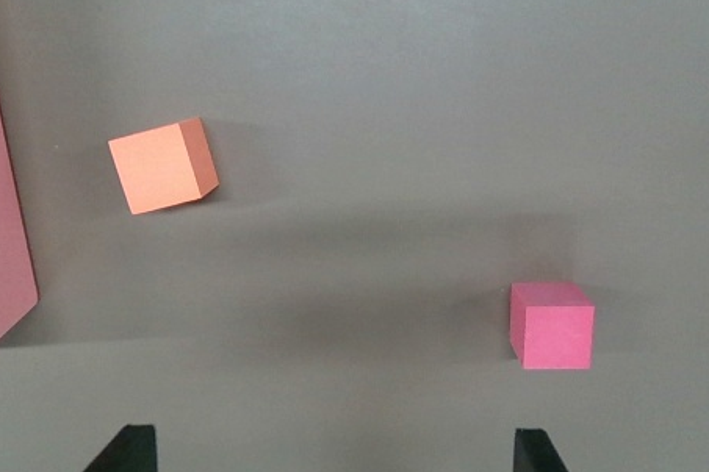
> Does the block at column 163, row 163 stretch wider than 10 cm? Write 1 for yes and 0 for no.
0
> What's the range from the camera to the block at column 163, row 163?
47.9 cm
